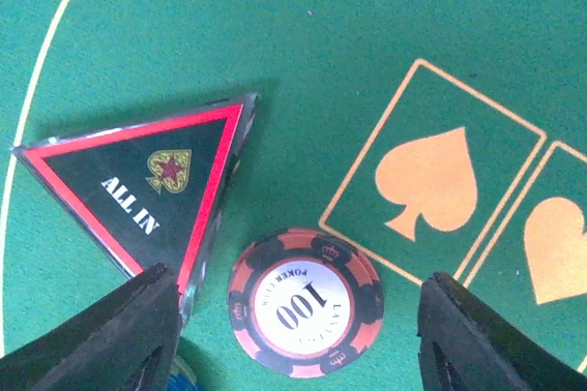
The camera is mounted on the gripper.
Question: Given the gripper's current pointing direction, how far ahead of the fingertips is the triangular marker near (143, 184)?
Answer: Approx. 0.021m

Question: What move in the plane perpendicular to the gripper's axis makes the tool tip face the triangular marker near (143, 184) head-on?
Answer: 0.043m left, 0.016m up

